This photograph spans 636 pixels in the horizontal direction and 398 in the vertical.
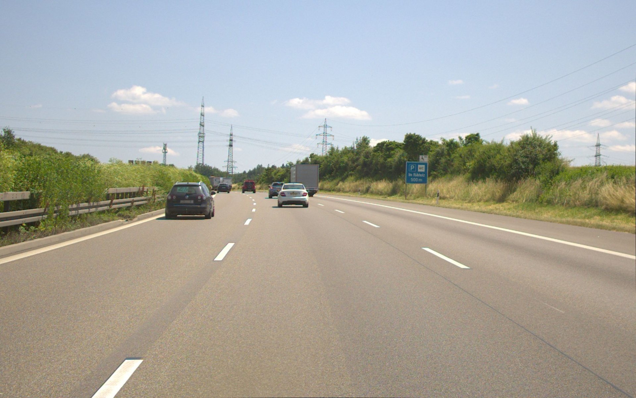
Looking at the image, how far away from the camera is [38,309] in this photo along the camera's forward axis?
42.6ft

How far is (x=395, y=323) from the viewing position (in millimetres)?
11911

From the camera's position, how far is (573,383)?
27.7 ft

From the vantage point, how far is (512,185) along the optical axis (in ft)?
239

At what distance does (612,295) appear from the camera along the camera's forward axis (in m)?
15.3

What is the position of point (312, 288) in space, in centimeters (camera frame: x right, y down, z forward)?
(-4, 129, 1593)

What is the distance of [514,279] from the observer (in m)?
17.4

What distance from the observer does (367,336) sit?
10.9 meters

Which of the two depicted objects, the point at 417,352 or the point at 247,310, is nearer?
the point at 417,352

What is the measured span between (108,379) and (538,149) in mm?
64964

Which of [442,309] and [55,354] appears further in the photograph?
[442,309]

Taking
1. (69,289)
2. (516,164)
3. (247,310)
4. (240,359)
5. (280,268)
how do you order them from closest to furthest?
(240,359)
(247,310)
(69,289)
(280,268)
(516,164)

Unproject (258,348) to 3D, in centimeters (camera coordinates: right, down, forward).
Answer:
(-51, 137, 1016)

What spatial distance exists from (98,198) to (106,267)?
16912mm

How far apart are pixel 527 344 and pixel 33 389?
15.5ft

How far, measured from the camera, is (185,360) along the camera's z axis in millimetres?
9455

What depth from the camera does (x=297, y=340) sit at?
10.7 m

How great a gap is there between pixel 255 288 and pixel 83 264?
16.6 ft

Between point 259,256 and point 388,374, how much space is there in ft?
44.4

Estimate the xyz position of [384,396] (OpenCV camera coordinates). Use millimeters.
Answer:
(478, 1403, 7962)

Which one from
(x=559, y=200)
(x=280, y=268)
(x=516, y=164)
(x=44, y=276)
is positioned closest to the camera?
(x=44, y=276)

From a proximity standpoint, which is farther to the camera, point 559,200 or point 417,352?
point 559,200

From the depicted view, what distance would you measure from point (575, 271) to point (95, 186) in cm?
1802
